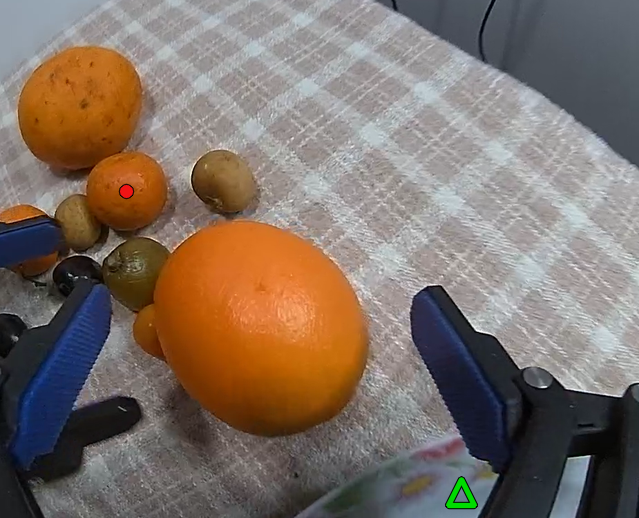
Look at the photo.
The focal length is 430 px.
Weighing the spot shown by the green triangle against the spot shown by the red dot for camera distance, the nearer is the spot shown by the green triangle.
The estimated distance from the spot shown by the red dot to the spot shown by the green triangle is eighteen centimetres.
